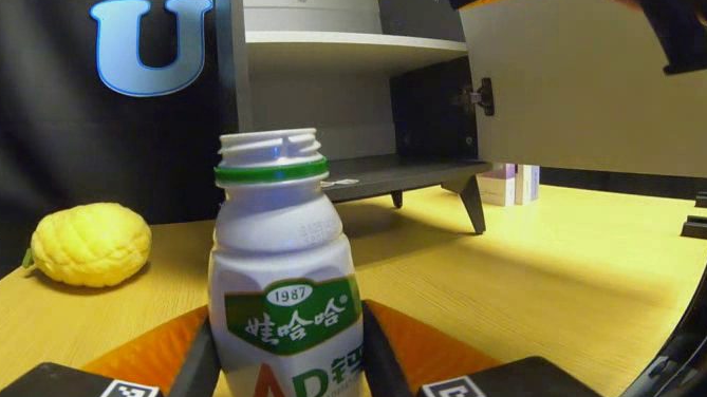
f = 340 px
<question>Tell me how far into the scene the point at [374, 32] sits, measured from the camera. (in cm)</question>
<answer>Looks like 69.7 cm.</answer>
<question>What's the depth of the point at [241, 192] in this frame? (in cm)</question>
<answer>Maybe 10.5 cm.</answer>
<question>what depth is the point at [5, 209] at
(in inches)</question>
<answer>Somewhere near 20.5 in.</answer>
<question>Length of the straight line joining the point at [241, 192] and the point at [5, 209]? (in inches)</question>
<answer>Approximately 36.8 in.</answer>
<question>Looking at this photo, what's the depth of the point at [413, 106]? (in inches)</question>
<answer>Approximately 25.0 in.</answer>
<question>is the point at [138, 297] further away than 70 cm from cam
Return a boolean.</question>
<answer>False</answer>
